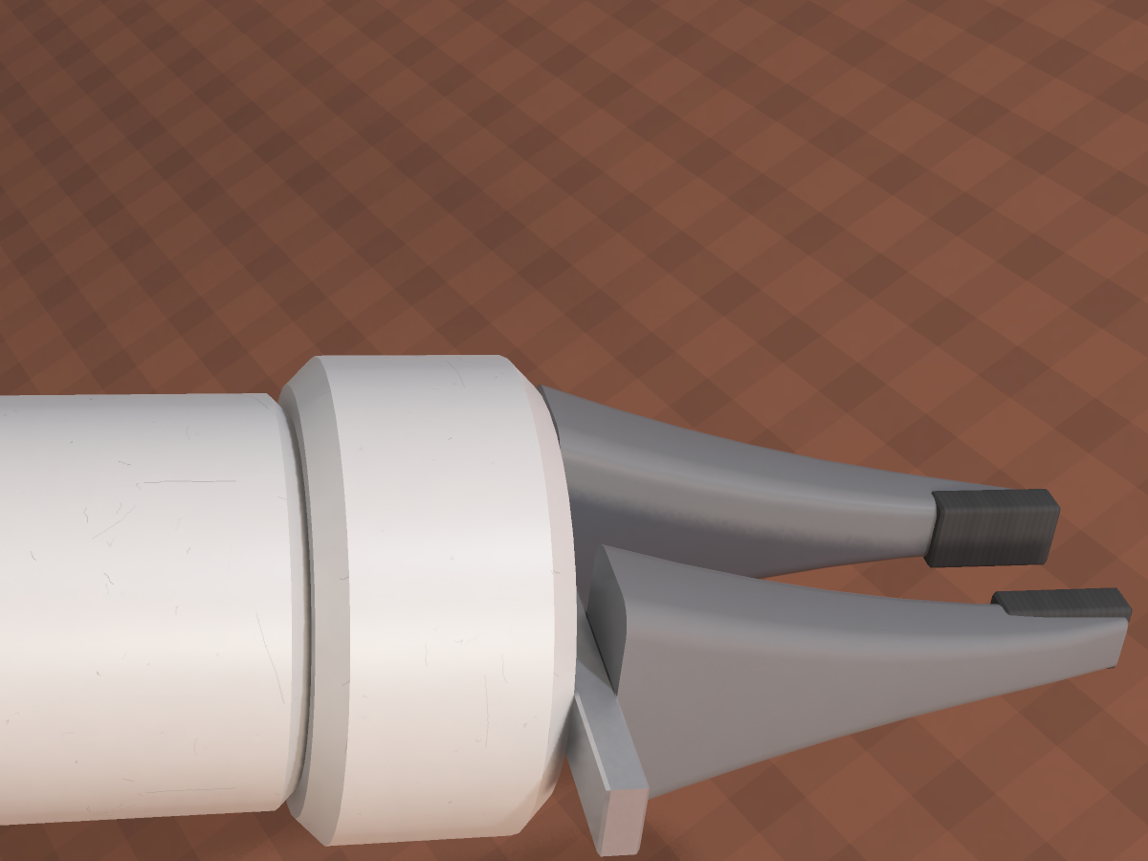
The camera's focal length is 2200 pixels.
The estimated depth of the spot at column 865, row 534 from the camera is 36 cm.
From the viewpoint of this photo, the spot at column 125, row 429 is 31 cm away.
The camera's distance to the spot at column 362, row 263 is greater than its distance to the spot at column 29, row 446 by 37 cm.
